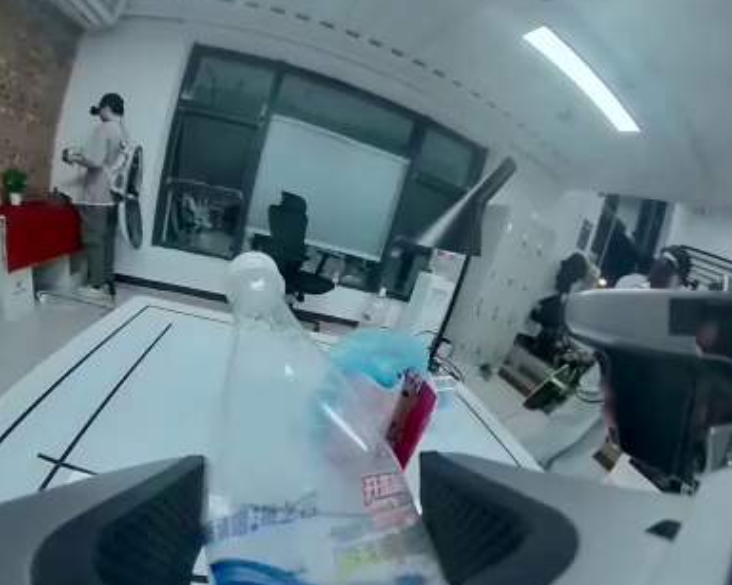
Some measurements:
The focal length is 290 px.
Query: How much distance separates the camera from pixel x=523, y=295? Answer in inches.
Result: Somewhere near 133.3 inches.
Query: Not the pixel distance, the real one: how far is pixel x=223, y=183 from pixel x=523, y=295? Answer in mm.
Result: About 3577 millimetres apart.
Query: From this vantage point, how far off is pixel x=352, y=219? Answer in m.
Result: Estimated at 3.221 metres.
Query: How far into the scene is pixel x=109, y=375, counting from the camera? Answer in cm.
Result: Pixel x=109, y=375 sits about 27.4 centimetres away.
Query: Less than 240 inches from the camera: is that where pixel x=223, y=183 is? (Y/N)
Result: Y
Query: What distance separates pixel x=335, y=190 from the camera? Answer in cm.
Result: Around 307.2 centimetres.
